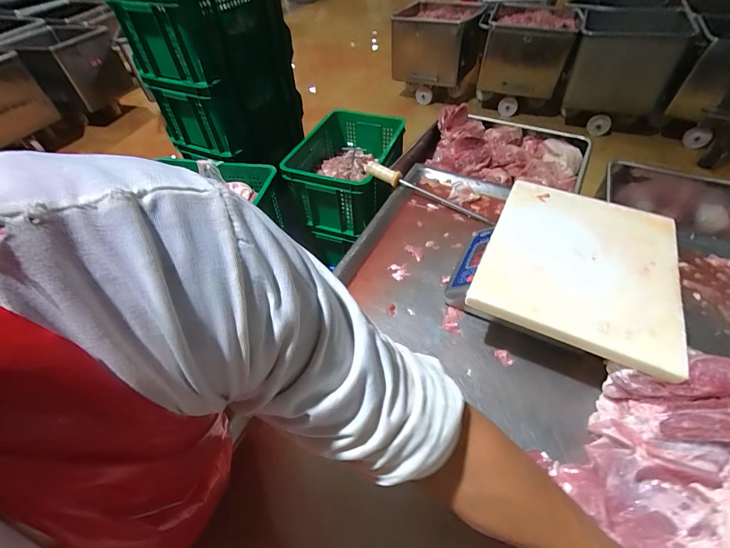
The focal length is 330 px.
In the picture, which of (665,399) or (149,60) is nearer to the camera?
(665,399)

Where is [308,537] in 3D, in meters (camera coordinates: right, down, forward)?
(-0.082, 0.378, 0.479)

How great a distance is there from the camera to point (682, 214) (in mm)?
1385

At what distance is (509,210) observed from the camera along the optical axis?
668 millimetres

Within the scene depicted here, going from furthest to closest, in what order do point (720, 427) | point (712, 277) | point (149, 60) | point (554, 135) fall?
point (554, 135) → point (149, 60) → point (712, 277) → point (720, 427)

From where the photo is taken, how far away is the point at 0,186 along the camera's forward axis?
11.8cm

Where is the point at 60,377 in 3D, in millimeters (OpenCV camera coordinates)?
(-111, 38, 122)

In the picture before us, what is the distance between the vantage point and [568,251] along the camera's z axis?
1.981 ft

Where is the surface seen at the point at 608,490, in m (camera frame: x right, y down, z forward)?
(0.328, 0.293, 0.452)

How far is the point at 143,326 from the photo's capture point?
136mm

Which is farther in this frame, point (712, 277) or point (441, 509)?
point (712, 277)

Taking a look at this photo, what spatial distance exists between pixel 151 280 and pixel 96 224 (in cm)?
2.9

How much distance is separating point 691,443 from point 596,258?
0.295 metres

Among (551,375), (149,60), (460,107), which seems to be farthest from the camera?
(460,107)

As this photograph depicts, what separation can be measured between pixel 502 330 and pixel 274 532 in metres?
0.510

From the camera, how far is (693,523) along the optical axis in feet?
1.300

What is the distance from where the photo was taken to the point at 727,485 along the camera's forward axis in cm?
41.1

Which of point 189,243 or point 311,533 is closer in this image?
point 189,243

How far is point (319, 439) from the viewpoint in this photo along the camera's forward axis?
0.218 meters

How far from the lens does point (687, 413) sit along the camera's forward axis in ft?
1.503

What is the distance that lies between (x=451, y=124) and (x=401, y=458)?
1653mm

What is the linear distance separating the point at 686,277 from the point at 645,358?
0.436 meters

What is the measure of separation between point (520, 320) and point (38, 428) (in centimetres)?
54.3
